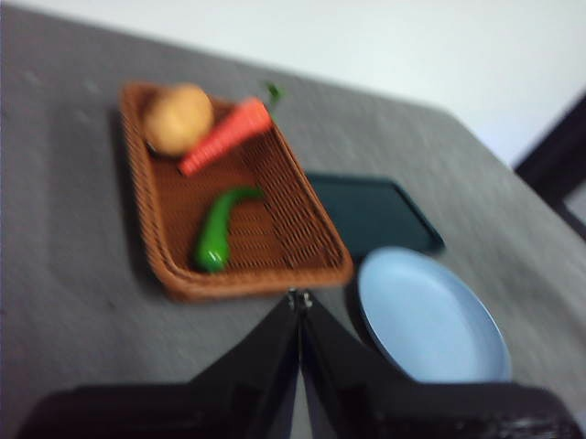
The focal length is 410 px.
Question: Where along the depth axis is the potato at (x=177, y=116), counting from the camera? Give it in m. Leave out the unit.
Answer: 0.442

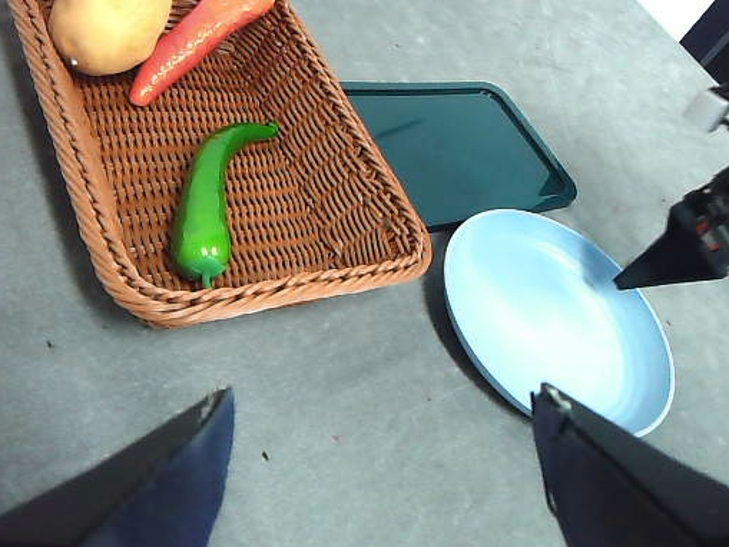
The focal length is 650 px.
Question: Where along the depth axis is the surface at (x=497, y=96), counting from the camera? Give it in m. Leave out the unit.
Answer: 0.672

